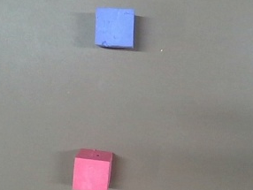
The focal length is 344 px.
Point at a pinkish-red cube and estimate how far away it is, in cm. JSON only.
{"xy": [94, 170], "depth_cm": 58.6}
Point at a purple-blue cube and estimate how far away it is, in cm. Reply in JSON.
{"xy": [115, 29], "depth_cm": 54.8}
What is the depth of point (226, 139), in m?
0.635
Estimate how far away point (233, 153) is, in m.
0.639
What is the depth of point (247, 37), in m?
0.607
